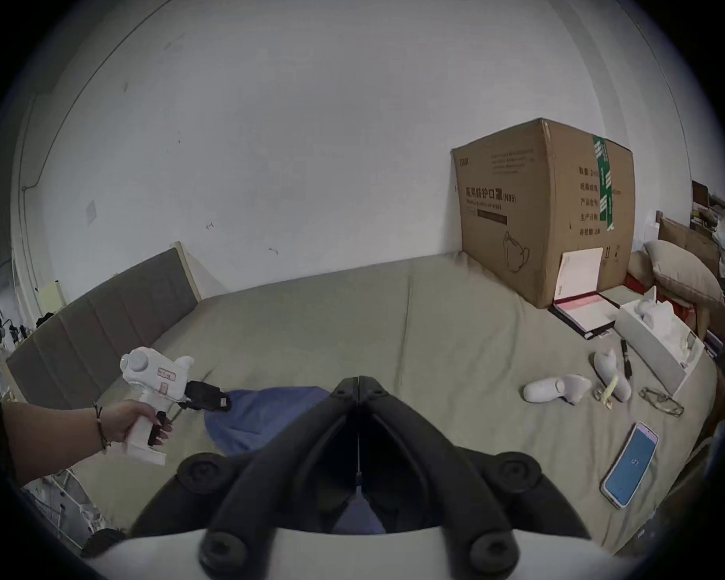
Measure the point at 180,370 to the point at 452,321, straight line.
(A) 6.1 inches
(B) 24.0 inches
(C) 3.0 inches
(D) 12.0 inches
B
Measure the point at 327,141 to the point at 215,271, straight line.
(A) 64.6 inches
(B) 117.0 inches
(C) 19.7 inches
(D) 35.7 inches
D
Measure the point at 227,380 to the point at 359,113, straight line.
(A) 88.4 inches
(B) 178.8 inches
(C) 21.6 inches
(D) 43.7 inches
D
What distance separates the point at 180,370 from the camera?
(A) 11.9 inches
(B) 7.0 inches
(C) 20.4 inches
A
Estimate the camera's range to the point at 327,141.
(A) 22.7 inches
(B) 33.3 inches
B
